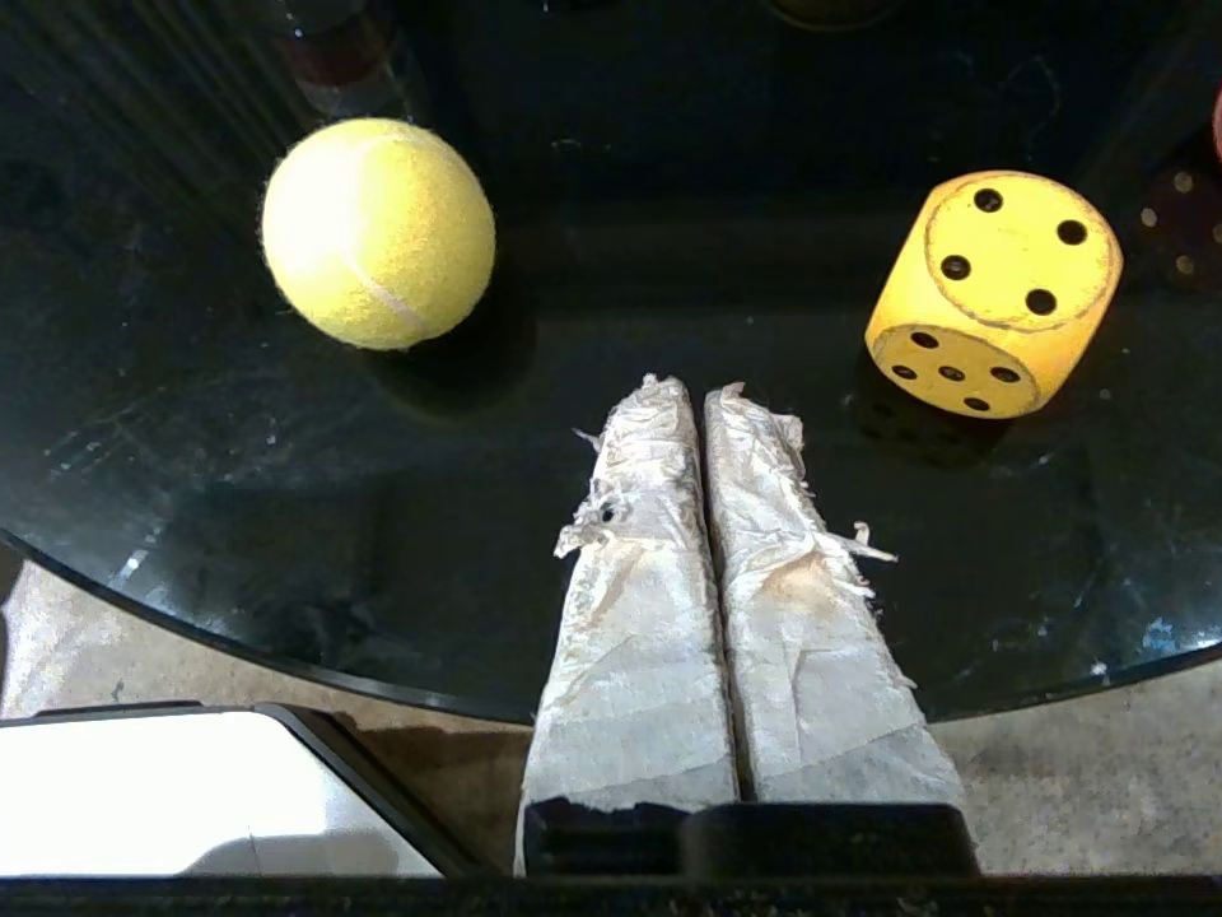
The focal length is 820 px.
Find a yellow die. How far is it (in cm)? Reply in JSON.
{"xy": [1008, 265], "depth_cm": 19.4}
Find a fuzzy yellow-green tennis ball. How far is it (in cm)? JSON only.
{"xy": [374, 224], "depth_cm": 21.2}
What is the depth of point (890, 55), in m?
0.274
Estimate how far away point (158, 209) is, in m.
0.292
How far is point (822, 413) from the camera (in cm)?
23.9
